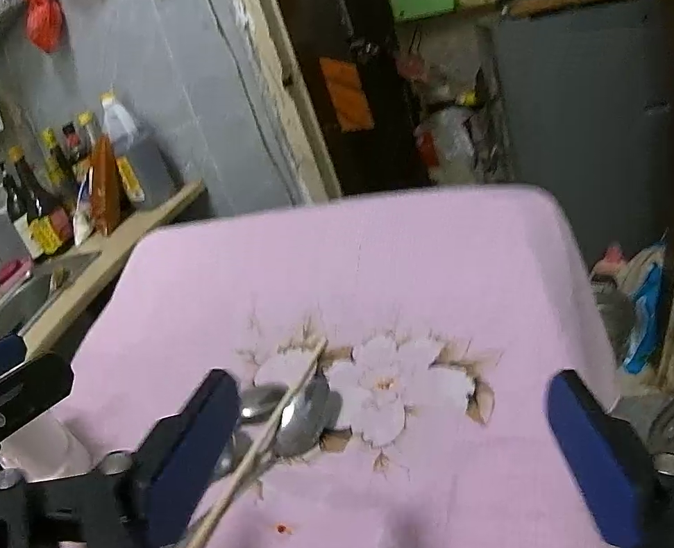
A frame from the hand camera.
Which sits further from the lens, the surface at x=533, y=179 or the cloth at x=455, y=521?

the surface at x=533, y=179

which is deeper the spoons at x=296, y=417 or the surface at x=303, y=211

the surface at x=303, y=211

Please report the distance between the lens and the surface at x=513, y=362. (Unit: centimetres) Don't use digits.

twenty-three centimetres

Distance of the surface at x=127, y=46 from camera < 30 centimetres? True or false?

false

Which one is more distant from the lens: the surface at x=393, y=85 or the surface at x=61, y=140?

the surface at x=393, y=85

I'd like to know the distance between the spoons at x=296, y=417 and the surface at x=513, y=362. (Unit: centimetres) Don't use digits.

thirteen centimetres

Say the depth of the surface at x=622, y=17. (Unit: centimetres) Don't use digits.

sixty-seven centimetres

